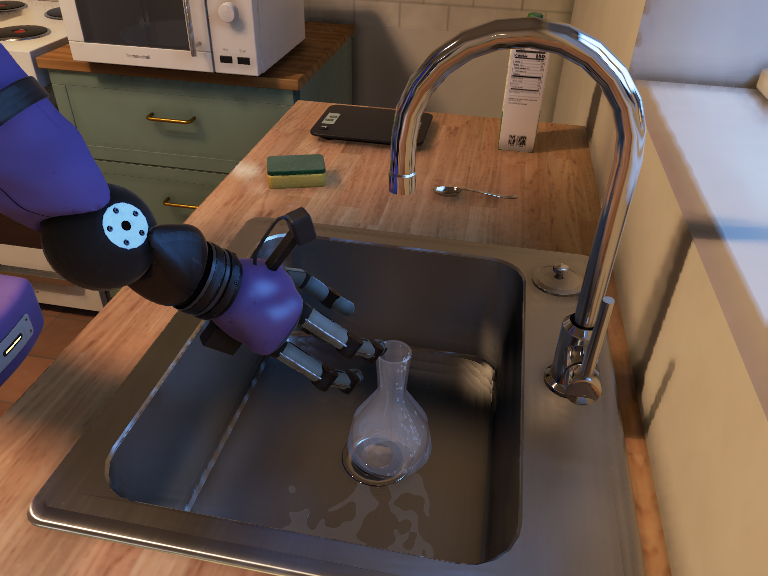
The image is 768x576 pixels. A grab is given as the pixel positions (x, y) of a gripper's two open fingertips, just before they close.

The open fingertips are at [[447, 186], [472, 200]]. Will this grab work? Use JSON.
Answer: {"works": false, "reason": "slips"}

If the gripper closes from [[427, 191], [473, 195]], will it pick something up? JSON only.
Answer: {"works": true}

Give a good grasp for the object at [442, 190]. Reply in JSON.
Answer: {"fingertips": [[429, 191], [470, 193]]}

